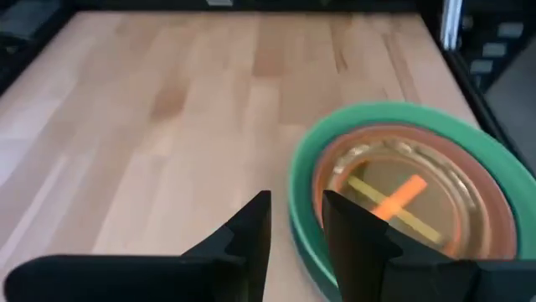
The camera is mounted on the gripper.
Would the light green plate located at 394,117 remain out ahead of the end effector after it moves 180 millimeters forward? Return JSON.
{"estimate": true}
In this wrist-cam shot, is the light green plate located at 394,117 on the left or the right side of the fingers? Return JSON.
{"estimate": "right"}
